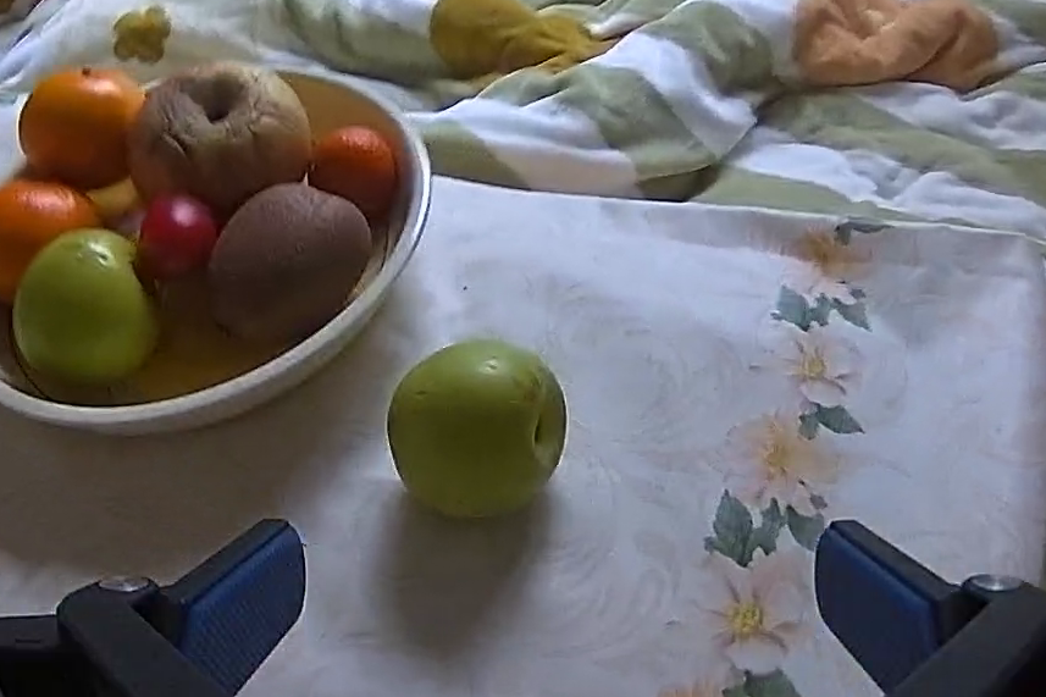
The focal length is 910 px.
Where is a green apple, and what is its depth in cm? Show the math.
Pixel: (476, 422)
Edges: (387, 428), (566, 428)
Apparent size = 566 − 387 = 179 px
True size ≈ 5.0 cm
Distance from the camera = focal length × true size ÷ apparent size = 910 × 5.0 ÷ 179 = 25.4 cm
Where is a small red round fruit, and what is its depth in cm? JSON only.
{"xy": [177, 230], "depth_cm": 28.2}
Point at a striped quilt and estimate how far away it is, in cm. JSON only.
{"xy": [591, 10], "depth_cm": 82.5}
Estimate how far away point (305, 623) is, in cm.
24.0
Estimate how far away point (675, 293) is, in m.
0.325
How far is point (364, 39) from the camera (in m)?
0.750
